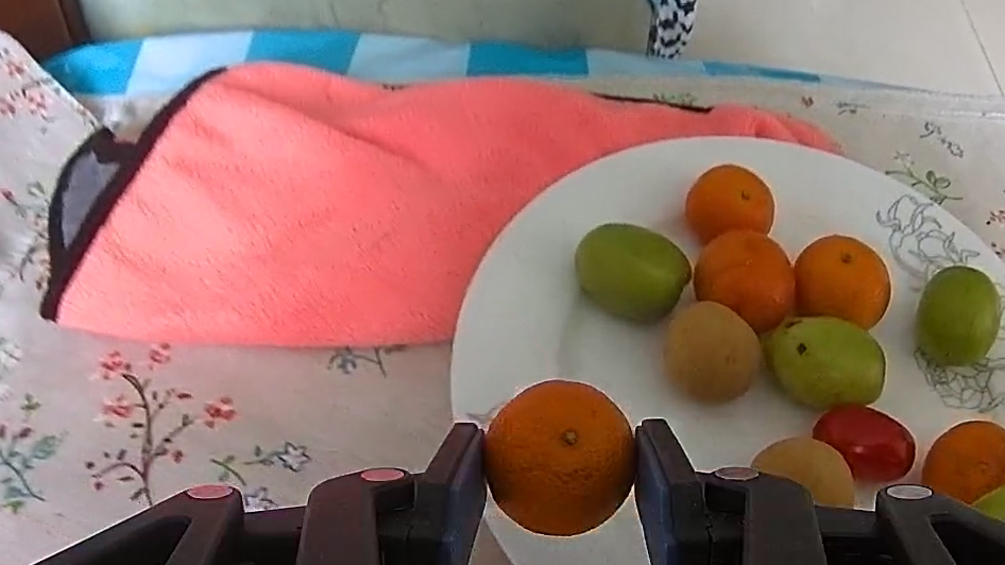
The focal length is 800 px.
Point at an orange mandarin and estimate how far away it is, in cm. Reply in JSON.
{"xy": [561, 457], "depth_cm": 13.8}
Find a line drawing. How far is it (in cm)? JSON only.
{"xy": [984, 376], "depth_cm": 24.2}
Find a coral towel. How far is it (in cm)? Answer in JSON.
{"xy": [311, 239], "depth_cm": 24.4}
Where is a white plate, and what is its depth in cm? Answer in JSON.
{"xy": [524, 356], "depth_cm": 23.0}
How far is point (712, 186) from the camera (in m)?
0.260
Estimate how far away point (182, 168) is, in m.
0.245
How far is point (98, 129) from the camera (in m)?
0.289
